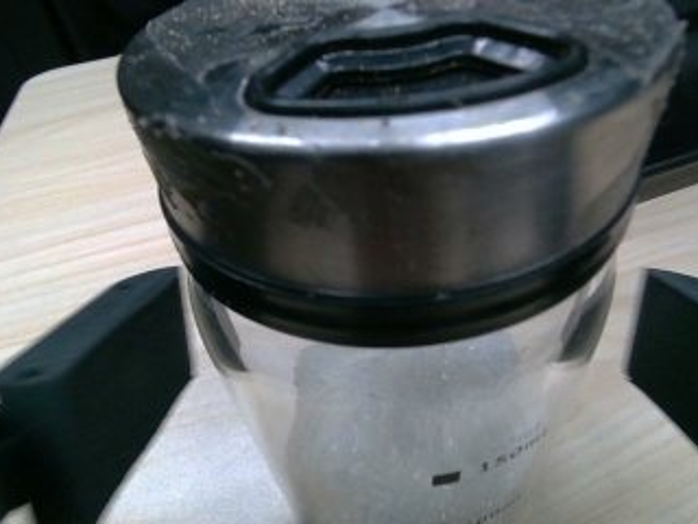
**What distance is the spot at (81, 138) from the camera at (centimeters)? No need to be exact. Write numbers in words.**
twenty-eight centimetres

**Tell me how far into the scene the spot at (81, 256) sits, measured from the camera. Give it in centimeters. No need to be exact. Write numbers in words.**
twenty centimetres

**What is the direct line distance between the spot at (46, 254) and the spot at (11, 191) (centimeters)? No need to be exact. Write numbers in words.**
seven centimetres

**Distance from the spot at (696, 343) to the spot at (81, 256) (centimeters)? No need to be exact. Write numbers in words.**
twenty-one centimetres

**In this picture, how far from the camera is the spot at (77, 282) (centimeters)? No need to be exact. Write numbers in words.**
nineteen centimetres

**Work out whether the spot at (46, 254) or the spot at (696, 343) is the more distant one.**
the spot at (46, 254)

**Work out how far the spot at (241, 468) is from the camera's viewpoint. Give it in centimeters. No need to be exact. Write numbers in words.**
thirteen centimetres

